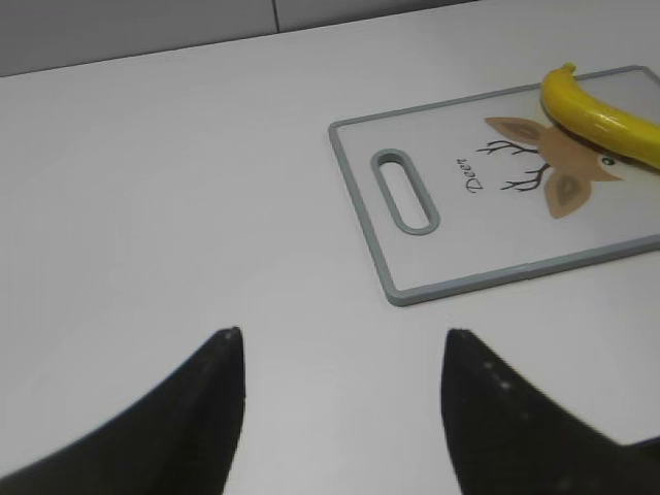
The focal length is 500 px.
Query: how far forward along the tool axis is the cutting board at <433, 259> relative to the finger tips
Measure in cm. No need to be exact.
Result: 28
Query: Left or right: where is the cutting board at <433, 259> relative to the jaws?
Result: right
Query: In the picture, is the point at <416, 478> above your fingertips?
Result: no
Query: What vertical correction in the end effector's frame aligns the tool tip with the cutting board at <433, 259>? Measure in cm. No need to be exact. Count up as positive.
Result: -9
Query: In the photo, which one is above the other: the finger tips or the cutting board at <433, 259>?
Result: the cutting board at <433, 259>
